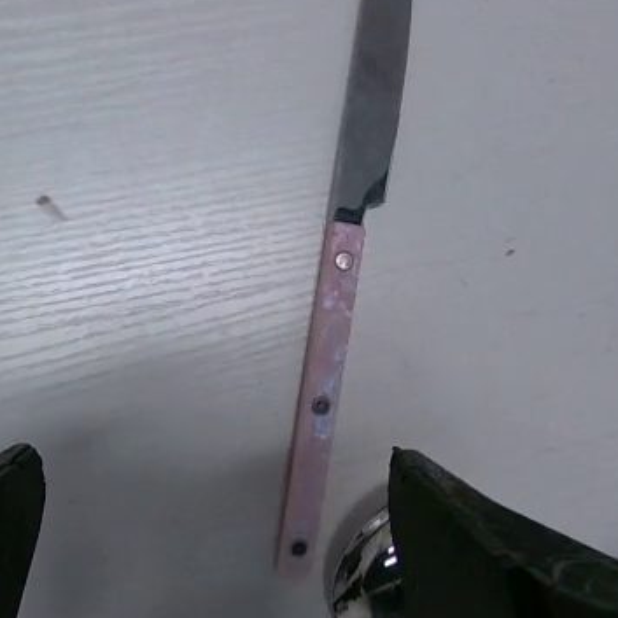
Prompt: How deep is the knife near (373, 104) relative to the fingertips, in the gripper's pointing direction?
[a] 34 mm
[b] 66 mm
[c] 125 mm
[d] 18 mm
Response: [c]

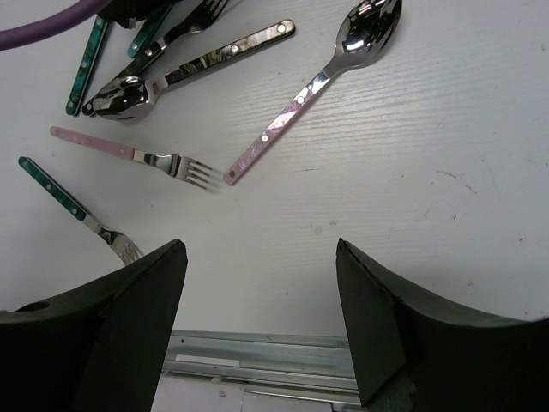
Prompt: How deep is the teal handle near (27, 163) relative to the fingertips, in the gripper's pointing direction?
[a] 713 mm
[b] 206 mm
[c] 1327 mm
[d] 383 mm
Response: [b]

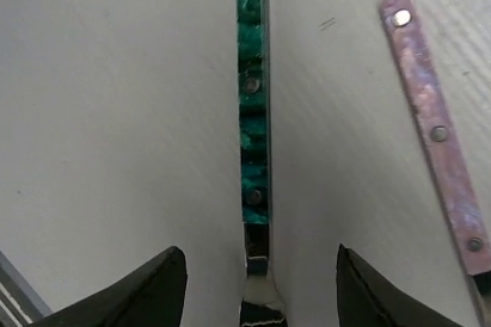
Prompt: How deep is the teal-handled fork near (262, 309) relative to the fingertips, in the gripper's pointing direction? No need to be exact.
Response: 20 mm

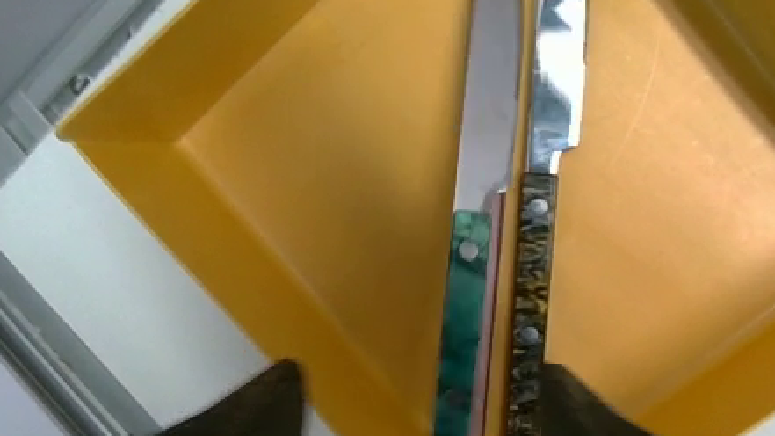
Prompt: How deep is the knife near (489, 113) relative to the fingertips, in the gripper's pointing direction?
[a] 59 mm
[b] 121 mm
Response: [b]

